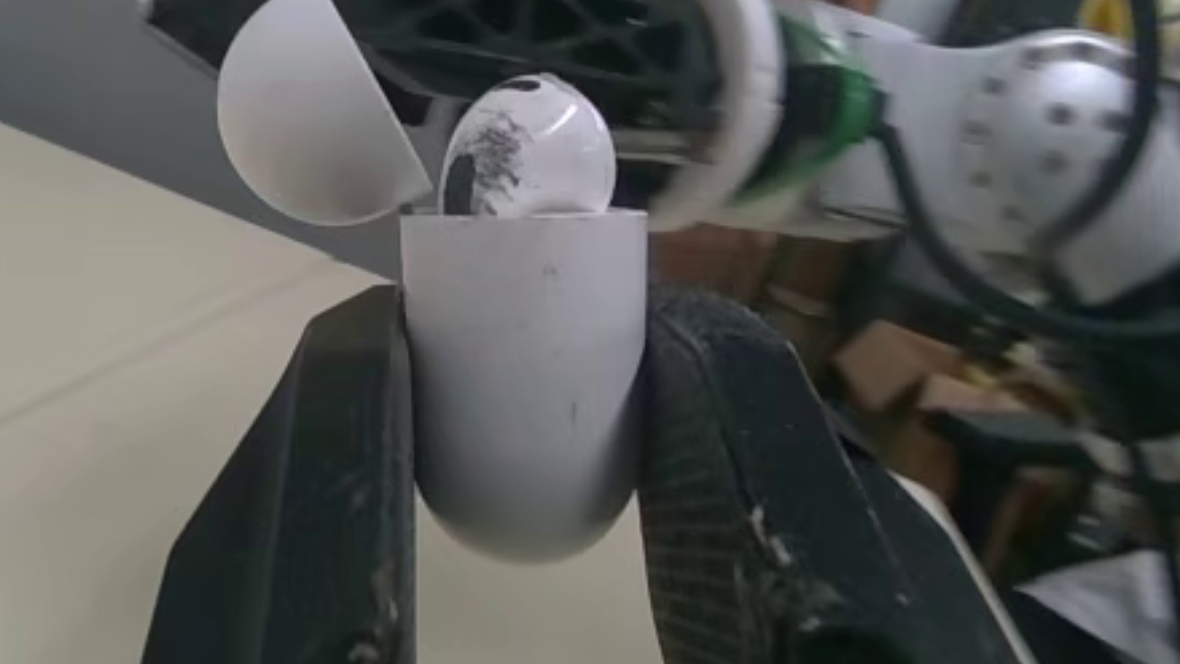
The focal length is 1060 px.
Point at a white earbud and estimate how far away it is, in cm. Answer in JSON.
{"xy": [528, 143], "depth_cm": 8.5}
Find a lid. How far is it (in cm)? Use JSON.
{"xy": [305, 106], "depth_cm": 10.4}
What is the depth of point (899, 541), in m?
0.064
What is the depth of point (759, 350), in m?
0.078
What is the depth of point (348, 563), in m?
0.062
